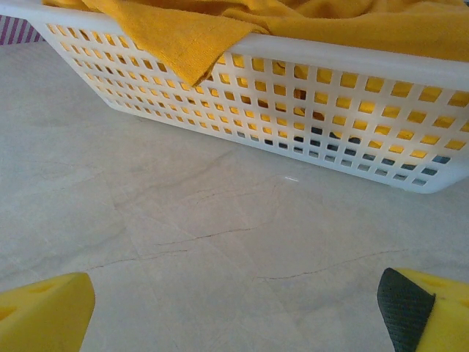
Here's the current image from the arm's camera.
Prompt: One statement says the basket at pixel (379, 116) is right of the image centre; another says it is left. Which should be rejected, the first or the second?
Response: the second

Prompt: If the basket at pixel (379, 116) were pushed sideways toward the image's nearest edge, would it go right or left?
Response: right

